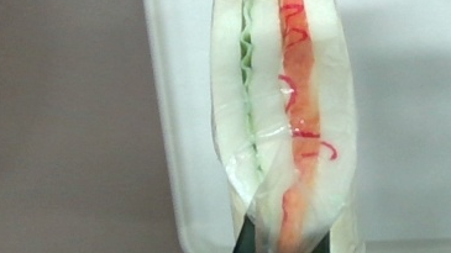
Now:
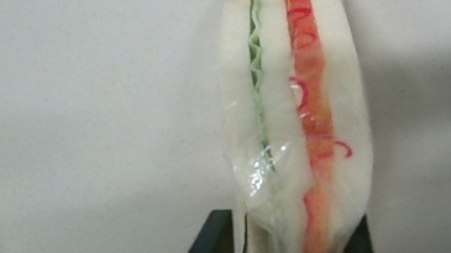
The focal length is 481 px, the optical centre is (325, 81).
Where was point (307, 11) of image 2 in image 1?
moved
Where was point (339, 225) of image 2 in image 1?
moved
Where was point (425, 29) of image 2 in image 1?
out of view
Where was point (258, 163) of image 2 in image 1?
moved
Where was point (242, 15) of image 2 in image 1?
moved
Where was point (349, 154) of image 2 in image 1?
moved
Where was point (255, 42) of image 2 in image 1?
moved
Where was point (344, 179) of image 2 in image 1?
moved
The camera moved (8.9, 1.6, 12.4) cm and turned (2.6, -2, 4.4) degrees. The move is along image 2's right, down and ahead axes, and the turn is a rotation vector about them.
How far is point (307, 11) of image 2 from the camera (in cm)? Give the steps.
In image 1: it moved, so can't triangulate
Depth by eye ≈ 18.1 cm
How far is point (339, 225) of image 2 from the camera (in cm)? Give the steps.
In image 1: it moved, so can't triangulate
Depth by eye ≈ 14.0 cm
